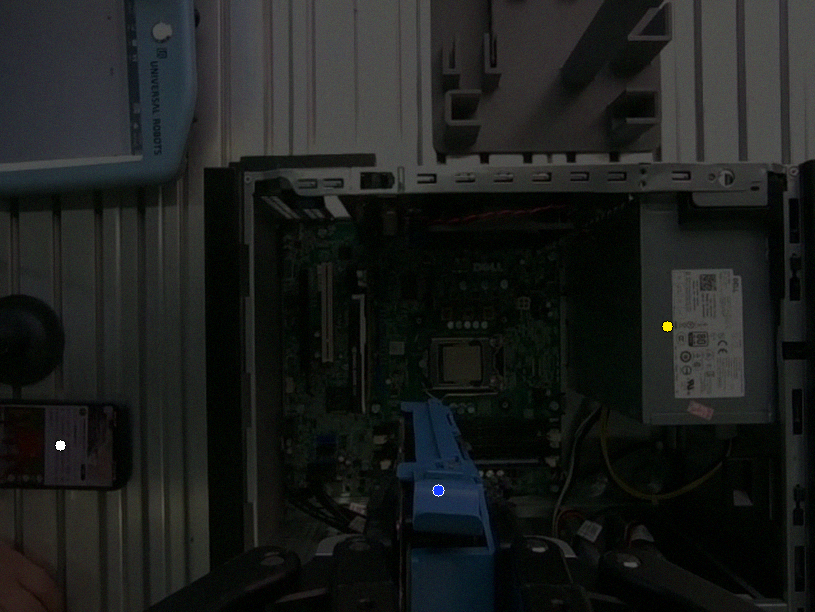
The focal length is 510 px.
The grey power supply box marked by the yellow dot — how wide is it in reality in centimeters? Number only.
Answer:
15.4
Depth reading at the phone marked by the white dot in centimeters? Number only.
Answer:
45.0
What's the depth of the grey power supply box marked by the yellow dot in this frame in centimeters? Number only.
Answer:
30.2
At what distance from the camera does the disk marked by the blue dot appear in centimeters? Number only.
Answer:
13.3
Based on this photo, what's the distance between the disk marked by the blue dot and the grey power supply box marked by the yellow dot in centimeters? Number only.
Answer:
22.8
